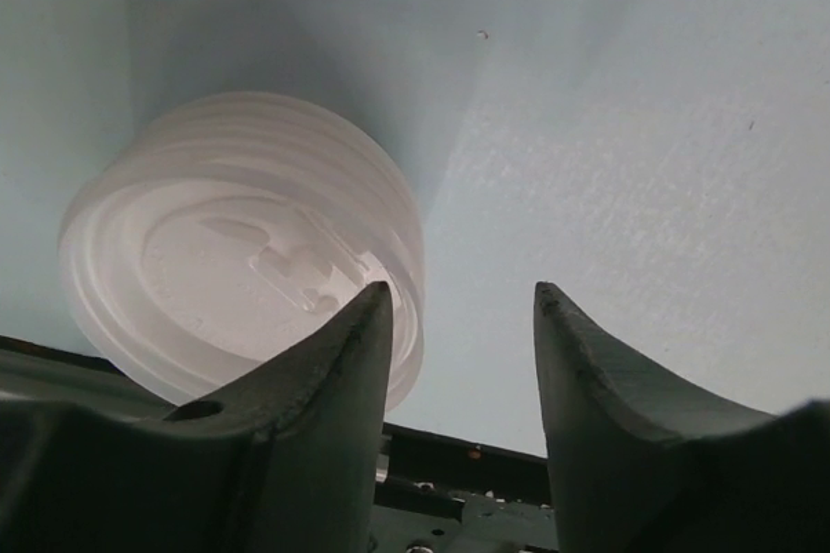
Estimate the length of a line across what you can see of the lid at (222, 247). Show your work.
Actual size ≈ 9.0 cm
Edges: (58, 240), (422, 256)
Size in the image = √((422 − 58)² + (256 − 240)²) = 364 px
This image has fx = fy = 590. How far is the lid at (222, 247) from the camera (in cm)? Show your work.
Depth = focal length × actual size / size in the image = 590 × 9.0 / 364 = 14.6 cm
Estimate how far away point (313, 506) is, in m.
0.07
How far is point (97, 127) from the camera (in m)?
0.17
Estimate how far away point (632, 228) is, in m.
0.20
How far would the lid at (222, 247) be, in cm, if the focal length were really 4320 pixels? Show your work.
Depth = focal length × actual size / size in the image = 4320 × 9.0 / 364 = 106.8 cm
